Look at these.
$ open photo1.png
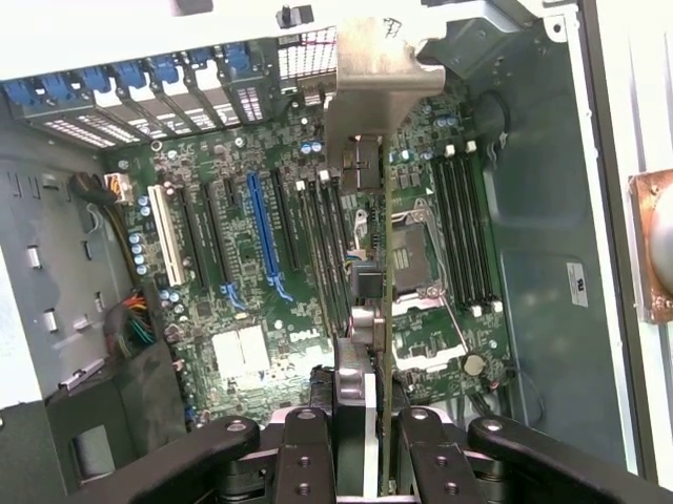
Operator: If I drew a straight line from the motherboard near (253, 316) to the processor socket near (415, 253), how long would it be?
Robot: 6.2 inches
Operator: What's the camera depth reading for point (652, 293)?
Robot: 16.7 inches
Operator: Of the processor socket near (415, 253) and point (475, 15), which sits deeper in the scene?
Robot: The processor socket near (415, 253)
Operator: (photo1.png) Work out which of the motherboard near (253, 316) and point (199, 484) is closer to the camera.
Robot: Point (199, 484)
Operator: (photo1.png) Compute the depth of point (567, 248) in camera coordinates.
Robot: 11.0 inches
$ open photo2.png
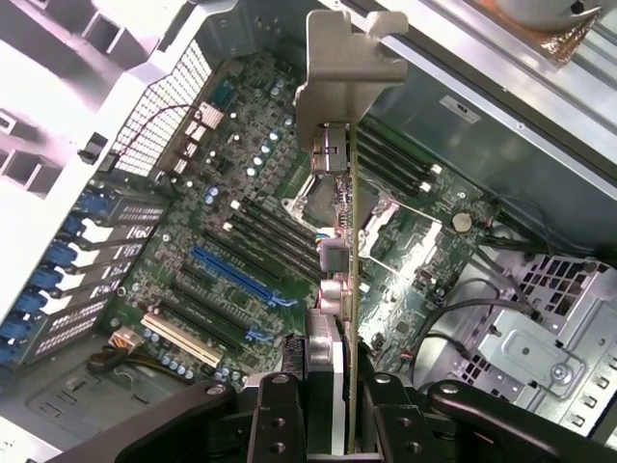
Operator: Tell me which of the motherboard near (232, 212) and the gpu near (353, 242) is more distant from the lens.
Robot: The motherboard
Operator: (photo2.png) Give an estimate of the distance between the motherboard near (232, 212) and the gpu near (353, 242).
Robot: 10.5 inches
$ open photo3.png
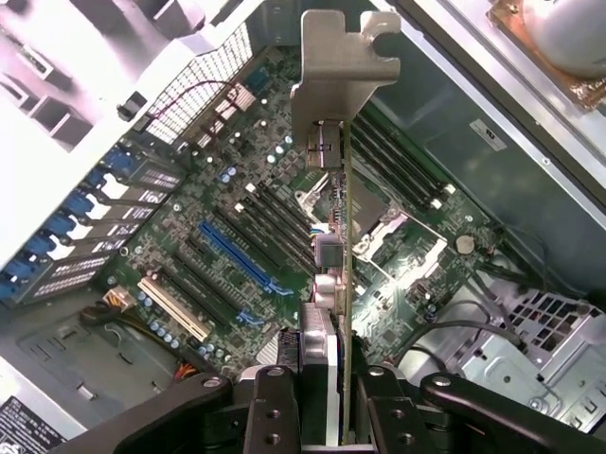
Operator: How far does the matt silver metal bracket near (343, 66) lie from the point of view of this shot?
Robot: 3.9 inches
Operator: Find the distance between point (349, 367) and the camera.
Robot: 4.5 inches
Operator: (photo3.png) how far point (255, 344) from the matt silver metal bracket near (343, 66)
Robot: 13.0 inches
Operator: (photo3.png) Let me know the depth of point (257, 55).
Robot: 13.5 inches
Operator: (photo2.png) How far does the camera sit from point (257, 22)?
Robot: 11.4 inches
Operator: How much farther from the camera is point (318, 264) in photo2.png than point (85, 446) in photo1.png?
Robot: 5.6 inches
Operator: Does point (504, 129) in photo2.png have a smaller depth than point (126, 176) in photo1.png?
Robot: Yep
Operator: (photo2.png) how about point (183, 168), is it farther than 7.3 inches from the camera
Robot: Yep
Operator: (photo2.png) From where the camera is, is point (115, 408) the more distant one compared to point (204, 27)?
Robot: Yep
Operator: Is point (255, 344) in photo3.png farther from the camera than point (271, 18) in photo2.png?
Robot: Yep
